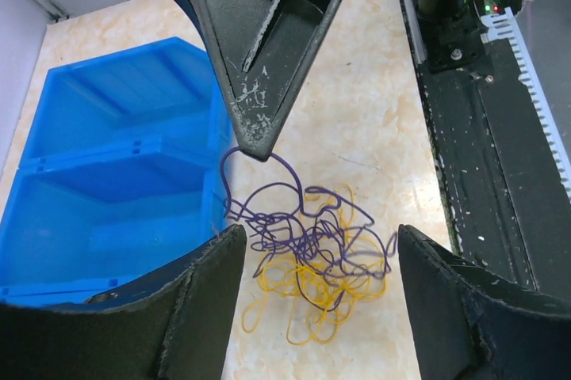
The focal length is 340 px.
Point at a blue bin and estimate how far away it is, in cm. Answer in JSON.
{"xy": [115, 205], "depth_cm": 49.7}
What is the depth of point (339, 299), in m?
0.377
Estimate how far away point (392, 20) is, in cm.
49.2
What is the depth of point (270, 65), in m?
0.144
